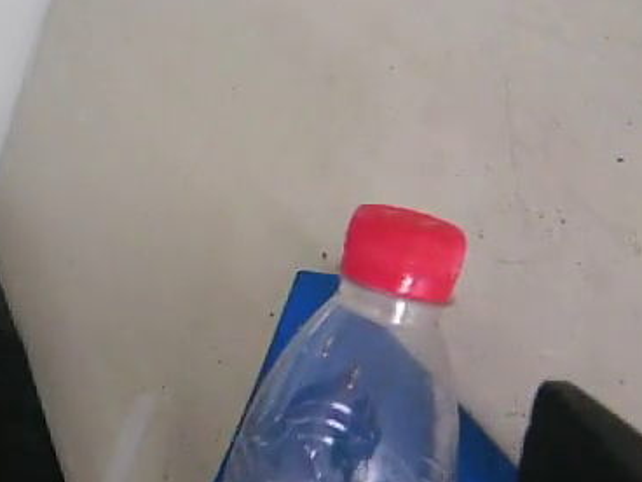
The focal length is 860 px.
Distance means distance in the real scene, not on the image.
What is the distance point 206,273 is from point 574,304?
226 millimetres

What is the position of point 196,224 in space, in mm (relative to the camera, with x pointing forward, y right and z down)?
(462, -68, -9)

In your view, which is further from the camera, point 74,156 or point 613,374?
point 74,156

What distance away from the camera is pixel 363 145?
13.94 inches

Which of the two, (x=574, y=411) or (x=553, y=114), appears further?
(x=553, y=114)

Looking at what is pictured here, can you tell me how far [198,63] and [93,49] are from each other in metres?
0.181

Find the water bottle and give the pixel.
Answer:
(328, 474)

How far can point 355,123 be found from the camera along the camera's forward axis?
36.1cm

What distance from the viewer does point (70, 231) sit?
2.015 ft

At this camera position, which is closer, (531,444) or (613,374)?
(531,444)

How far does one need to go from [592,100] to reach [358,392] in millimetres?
117

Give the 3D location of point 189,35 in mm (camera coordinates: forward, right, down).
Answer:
(508, -79, -123)

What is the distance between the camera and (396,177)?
1.095 feet

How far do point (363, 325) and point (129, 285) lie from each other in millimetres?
312

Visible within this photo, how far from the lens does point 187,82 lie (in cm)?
50.0

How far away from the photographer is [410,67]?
0.338 meters

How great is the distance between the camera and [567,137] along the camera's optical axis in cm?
27.2

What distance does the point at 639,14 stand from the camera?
0.259 metres
